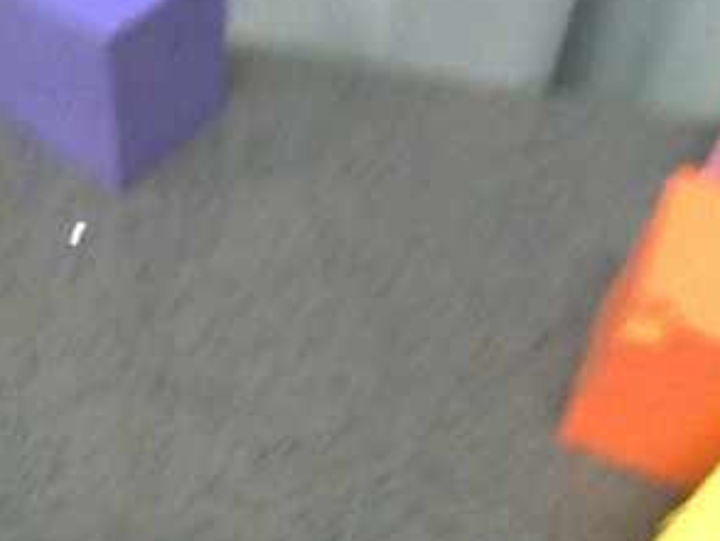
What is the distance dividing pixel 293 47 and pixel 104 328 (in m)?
0.153

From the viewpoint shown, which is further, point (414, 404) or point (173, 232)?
point (173, 232)

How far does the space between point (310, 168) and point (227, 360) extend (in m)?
0.097

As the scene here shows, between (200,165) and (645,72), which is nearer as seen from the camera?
(200,165)

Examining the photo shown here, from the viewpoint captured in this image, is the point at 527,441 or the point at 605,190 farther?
the point at 605,190

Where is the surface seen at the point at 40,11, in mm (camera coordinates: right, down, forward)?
(-102, -82, 319)

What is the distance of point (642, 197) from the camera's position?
1.250 ft

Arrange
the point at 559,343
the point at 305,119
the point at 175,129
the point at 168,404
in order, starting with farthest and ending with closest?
the point at 305,119 → the point at 175,129 → the point at 559,343 → the point at 168,404

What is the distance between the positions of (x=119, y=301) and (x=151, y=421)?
0.162ft

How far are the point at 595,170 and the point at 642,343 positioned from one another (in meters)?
0.153

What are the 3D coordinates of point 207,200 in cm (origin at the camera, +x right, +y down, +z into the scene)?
(-5.5, -2.5, 35.5)

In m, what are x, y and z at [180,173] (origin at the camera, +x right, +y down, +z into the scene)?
(-0.066, -0.035, 0.363)

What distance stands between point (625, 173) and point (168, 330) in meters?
0.190

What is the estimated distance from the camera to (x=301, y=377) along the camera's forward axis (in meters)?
0.304

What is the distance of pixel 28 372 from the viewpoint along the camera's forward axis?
0.294m

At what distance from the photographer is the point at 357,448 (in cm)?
28.8

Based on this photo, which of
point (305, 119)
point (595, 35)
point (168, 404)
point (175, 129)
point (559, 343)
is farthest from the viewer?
point (595, 35)

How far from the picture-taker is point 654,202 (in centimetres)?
37.9

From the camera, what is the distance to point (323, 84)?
0.409 metres

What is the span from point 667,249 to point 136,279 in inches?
6.59

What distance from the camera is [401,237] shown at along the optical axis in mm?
353

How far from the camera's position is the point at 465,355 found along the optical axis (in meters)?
0.317

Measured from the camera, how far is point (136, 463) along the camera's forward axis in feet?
0.907
